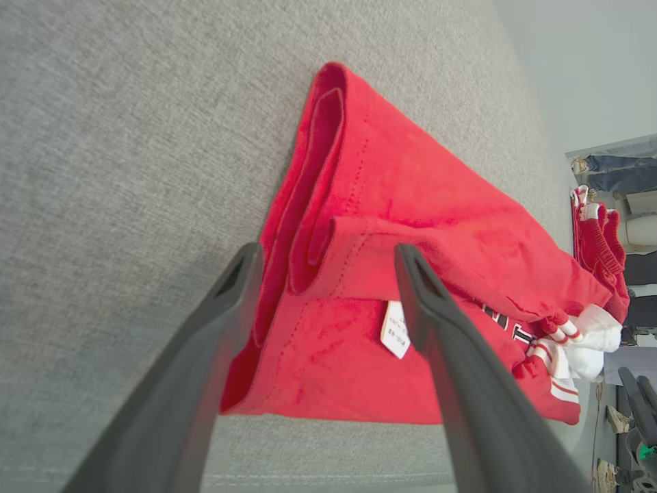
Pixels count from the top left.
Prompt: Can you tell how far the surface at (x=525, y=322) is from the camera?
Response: 26.9 cm

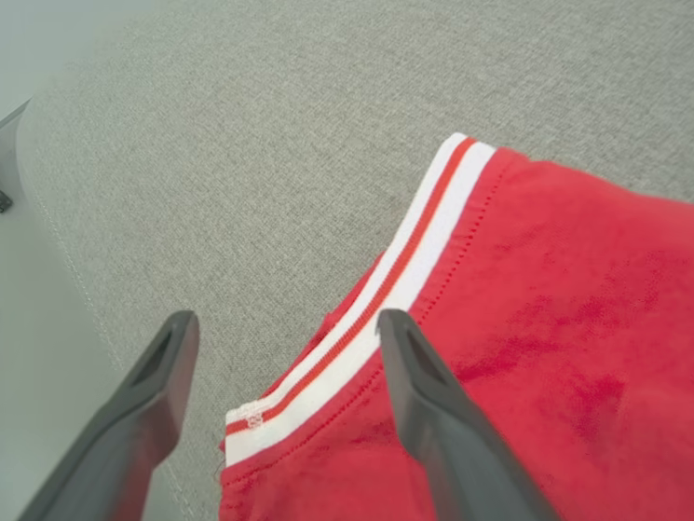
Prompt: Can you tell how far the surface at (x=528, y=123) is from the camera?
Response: 19.8 cm

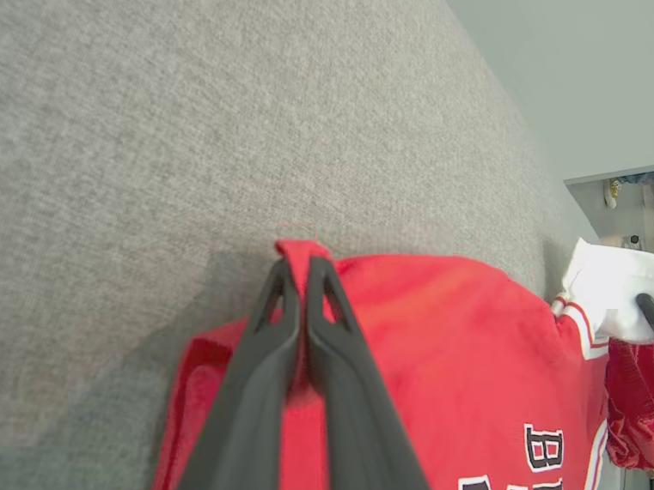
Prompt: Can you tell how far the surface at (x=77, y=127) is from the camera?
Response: 8.0 cm

